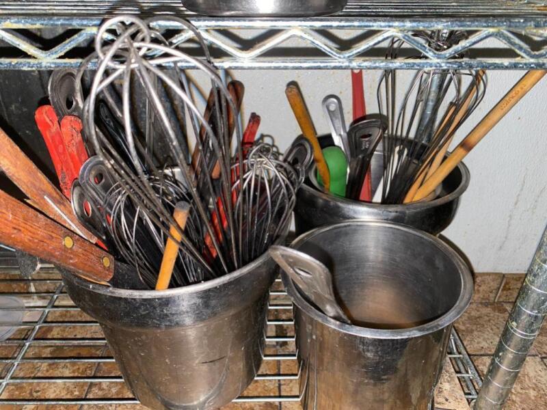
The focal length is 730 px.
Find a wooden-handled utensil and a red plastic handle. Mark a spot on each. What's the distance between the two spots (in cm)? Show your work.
Wooden-handled utensil: at (444, 147), depth ≈ 95.3 cm
Red plastic handle: at (56, 147), depth ≈ 79.2 cm
Difference across the image ≈ 46.2 cm
Depth difference = 95.3 − 79.2 = 16.1 cm
Straight-line distance = √(difference across the image² + depth difference²) = √(46.2² + 16.1²) = 48.9 cm
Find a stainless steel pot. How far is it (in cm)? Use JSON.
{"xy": [400, 214], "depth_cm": 91.1}
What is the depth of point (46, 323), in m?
1.04
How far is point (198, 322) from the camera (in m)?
0.80
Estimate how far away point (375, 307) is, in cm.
96.5
